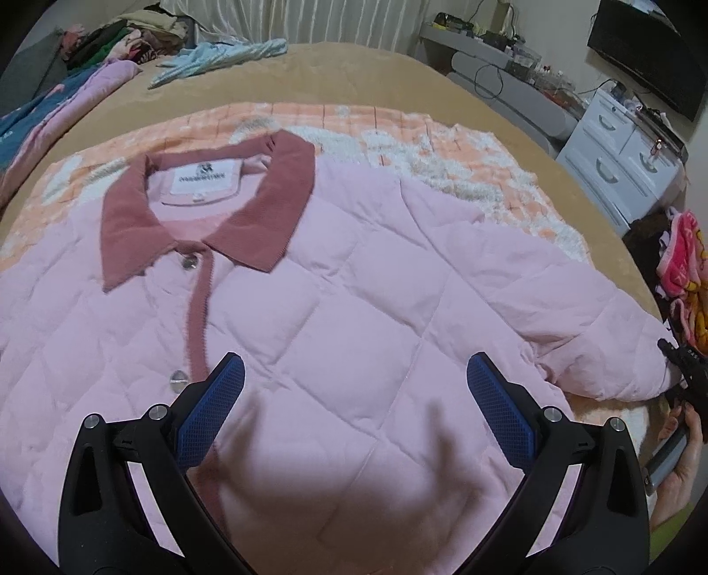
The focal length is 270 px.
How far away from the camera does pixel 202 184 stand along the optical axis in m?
0.233

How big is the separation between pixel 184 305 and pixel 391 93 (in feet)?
2.015

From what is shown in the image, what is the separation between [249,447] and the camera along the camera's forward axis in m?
0.122

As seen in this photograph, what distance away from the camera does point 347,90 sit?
492 mm

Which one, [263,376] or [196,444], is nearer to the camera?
[196,444]

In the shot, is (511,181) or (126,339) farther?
(511,181)

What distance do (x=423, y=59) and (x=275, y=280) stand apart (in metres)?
2.840

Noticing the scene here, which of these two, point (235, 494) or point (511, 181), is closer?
point (235, 494)

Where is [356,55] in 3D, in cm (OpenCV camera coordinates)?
(1.3, -91.5, 81.9)

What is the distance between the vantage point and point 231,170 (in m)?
0.247

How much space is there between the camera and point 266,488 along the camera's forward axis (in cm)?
11.0

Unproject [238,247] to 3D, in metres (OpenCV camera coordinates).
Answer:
(-0.087, -0.026, 0.194)

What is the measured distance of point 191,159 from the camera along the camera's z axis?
25.2 centimetres

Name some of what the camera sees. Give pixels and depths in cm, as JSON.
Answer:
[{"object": "pink quilted jacket", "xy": [336, 310], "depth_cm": 18.0}, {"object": "orange-and-white blanket", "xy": [443, 146], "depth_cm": 37.5}, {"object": "tan bed", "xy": [354, 75], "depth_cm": 58.3}]

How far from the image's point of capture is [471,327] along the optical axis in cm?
17.8

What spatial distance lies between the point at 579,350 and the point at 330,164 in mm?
289

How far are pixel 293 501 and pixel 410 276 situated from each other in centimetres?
16.9

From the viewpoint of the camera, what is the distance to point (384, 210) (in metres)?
0.236
